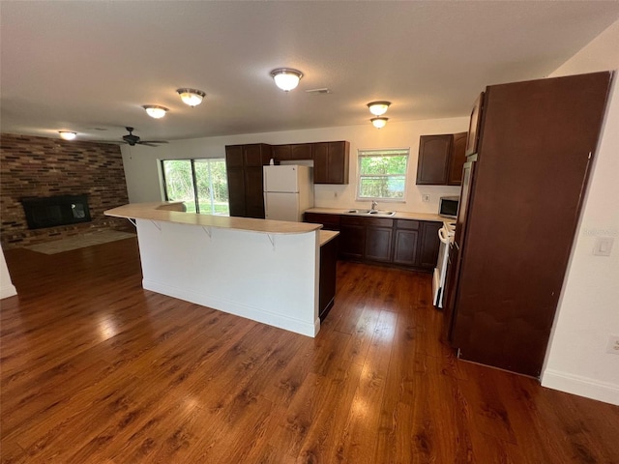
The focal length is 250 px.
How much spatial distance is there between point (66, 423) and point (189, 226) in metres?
1.84

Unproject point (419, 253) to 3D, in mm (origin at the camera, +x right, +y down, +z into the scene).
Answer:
(1719, 341, 3973)

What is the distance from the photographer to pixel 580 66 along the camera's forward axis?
71.6 inches

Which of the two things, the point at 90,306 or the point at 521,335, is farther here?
the point at 90,306

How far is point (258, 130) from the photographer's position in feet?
16.6

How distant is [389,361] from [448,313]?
27.2 inches

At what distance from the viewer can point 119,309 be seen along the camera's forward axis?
2.91 metres

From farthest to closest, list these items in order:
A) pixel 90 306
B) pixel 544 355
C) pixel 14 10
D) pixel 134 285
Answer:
pixel 134 285
pixel 90 306
pixel 544 355
pixel 14 10

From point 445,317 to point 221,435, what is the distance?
206cm

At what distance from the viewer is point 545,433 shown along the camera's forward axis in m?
1.52

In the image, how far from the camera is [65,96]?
9.17 feet

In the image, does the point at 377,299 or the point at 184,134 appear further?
the point at 184,134

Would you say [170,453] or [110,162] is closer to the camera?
[170,453]

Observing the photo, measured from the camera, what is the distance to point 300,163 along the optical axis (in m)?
5.19

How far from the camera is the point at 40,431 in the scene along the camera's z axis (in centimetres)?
152

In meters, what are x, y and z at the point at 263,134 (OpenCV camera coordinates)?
(-0.96, -2.03, 5.31)

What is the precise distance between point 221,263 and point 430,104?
323cm

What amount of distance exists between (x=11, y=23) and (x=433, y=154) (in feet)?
14.6

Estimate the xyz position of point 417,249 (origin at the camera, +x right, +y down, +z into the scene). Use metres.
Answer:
(1.69, 0.28, 3.98)

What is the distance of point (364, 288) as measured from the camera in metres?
3.49

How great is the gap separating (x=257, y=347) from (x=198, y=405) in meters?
0.66

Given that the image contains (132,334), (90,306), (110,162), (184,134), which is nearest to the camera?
(132,334)

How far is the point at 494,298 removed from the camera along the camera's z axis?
6.31 feet
